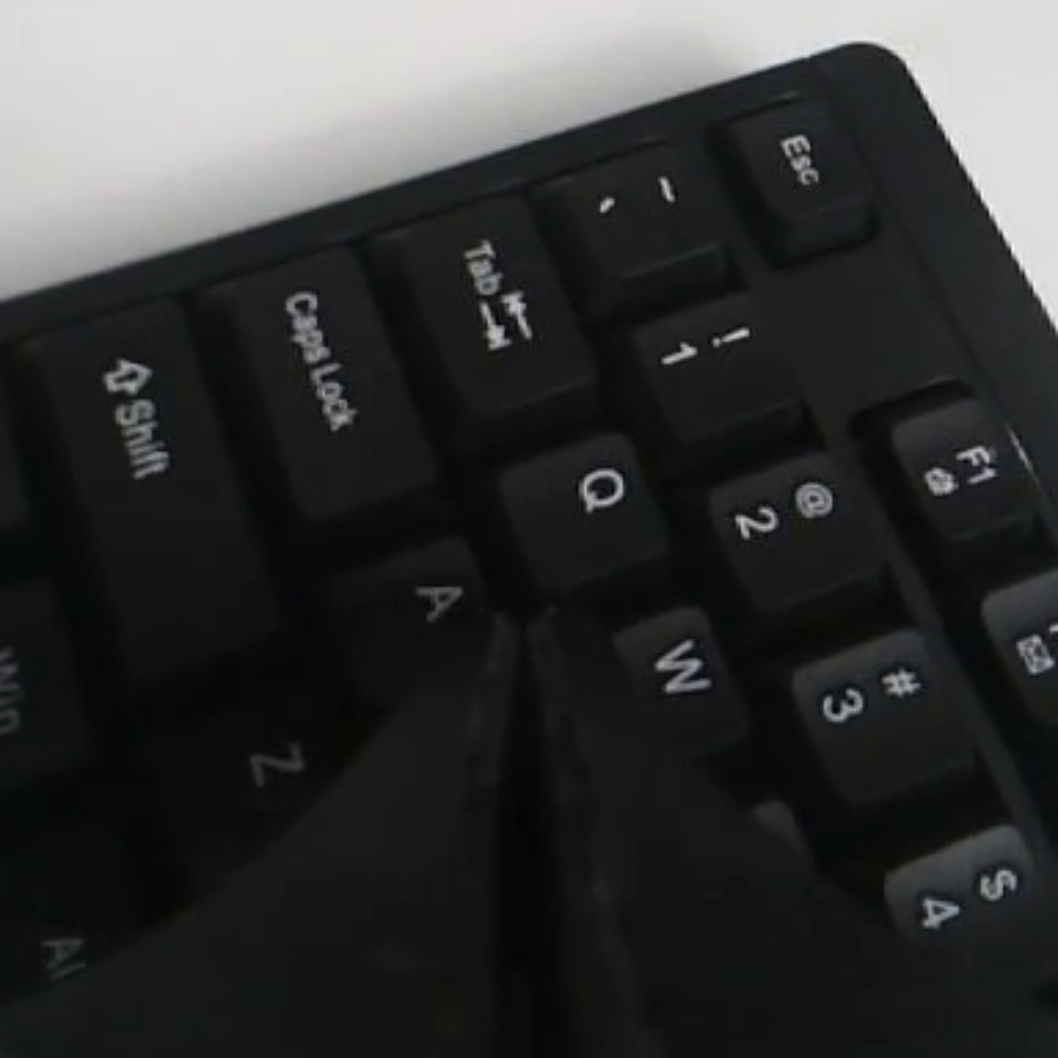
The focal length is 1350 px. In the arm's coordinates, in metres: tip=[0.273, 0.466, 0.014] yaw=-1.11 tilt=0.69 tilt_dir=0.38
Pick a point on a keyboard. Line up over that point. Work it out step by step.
Keyboard: pixel (73, 568)
Where the gripper would land: (496, 798)
Gap right in the picture ≈ -0.042 m
Gap up in the picture ≈ 0.019 m
Picture right, in the arm's axes = (cos(yaw), sin(yaw)) = (cos(-1.11), sin(-1.11)) = (0.445, -0.896)
Picture up, in the arm's axes = (-sin(yaw), cos(yaw)) = (0.896, 0.445)
Move = gap right × picture right + gap up × picture up = -0.042 × (0.445, -0.896) + 0.019 × (0.896, 0.445) = (-0.002, 0.046) m
Target = tip + move = (0.273, 0.466) + (-0.002, 0.046) = (0.271, 0.512) m
Distance to move = √((-0.002)² + 0.046²) = 0.046 m
Lined up already (within 0.02 m)? 0.046 ≥ 0.02, so no
